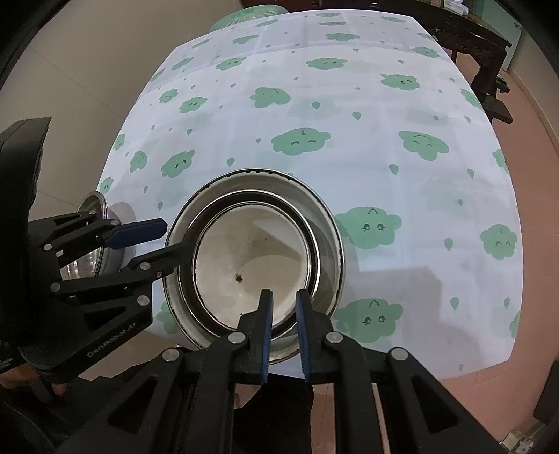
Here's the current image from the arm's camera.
Distance, the surface at <190, 221> to the surface at <350, 240>? Roughly is fine. Tell me briefly. ~156 mm
For the surface at <190, 221> and the surface at <169, 184>, which is farther from the camera? Answer in a sentence. I'd go with the surface at <169, 184>.
Need the closer of the surface at <287, 240> and the surface at <225, 105> to the camera. Answer in a sentence. That would be the surface at <287, 240>.
Find the depth of the surface at <350, 240>. Roughly is fine. Answer in a sentence. I'd estimate 207 mm.
depth of the surface at <256, 295>
Roughly is fine. Tell me briefly. 211 mm.
Not the pixel distance, the real one: how far is the surface at <256, 295> from the surface at <225, 105>? Roughly is fine. Answer in a sentence. My estimate is 294 mm.
Please report the distance between the lens and the surface at <245, 308>. Roughly is fine. Tell me briefly. Around 201 mm.
